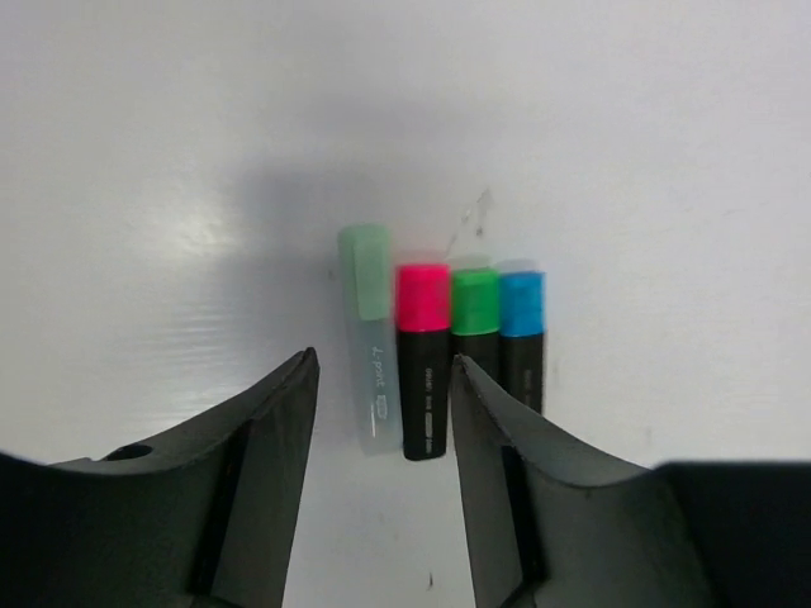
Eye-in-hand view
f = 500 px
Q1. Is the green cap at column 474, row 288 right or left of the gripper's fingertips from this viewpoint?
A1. right

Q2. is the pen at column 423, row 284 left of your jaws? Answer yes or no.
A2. no

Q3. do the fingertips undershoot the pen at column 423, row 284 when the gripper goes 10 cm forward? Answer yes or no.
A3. no

